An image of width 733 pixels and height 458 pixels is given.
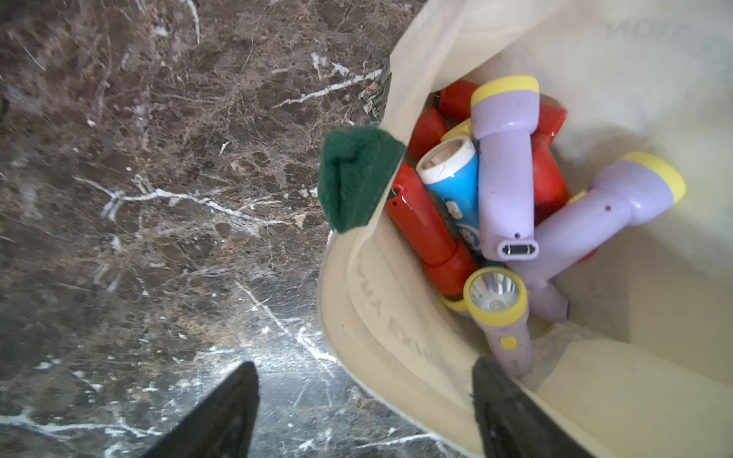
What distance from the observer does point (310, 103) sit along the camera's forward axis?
287 millimetres

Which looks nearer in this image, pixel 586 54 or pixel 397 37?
pixel 586 54

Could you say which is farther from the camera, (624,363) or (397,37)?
(397,37)

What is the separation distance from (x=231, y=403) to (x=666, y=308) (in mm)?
313

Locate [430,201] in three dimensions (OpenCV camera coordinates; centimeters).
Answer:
(5.5, -2.0, 21.5)

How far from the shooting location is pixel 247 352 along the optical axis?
0.296 metres

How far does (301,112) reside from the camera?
287mm

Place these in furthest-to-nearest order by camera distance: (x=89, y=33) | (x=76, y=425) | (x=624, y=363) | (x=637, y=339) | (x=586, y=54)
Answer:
(x=76, y=425) > (x=89, y=33) > (x=637, y=339) > (x=624, y=363) > (x=586, y=54)

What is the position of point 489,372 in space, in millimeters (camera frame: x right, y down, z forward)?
(41, 44, 83)

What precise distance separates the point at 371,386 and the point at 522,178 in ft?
0.537

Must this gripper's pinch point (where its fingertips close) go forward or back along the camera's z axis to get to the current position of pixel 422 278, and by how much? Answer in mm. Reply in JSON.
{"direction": "forward", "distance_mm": 144}

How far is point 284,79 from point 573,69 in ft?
0.878

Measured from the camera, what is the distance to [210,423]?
0.068 m

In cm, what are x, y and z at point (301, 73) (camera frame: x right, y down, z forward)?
(-7.1, -16.0, 28.5)

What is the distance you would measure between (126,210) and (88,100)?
112 mm

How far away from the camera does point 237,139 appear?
0.929 feet

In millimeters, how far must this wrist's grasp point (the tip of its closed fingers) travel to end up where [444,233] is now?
152

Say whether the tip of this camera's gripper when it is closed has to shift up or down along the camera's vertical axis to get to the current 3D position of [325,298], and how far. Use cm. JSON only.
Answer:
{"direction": "up", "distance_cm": 2.4}

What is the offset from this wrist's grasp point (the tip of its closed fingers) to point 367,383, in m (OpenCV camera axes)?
(0.000, 0.009, 0.009)

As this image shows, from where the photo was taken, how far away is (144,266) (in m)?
0.282

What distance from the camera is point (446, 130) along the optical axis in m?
0.263

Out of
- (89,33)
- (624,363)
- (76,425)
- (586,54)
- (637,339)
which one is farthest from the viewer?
(76,425)

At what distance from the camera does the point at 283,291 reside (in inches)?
11.64

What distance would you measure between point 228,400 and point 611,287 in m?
0.322

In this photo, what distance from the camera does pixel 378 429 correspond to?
0.314 m

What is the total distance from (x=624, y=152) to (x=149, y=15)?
0.462 metres
